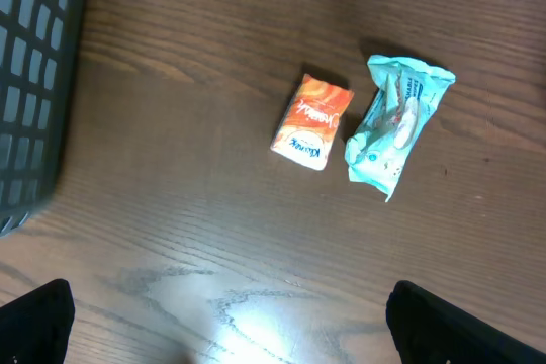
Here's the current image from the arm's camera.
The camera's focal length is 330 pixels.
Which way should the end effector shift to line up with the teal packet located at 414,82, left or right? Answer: right
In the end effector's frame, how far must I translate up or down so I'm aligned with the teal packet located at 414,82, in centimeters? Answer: up 2.8
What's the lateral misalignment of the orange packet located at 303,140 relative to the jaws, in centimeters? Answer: right 6.6
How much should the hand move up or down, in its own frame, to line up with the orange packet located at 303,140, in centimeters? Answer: down 2.1
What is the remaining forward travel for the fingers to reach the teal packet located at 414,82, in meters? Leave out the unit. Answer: 0.208
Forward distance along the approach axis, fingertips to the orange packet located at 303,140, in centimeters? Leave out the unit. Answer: 20.4
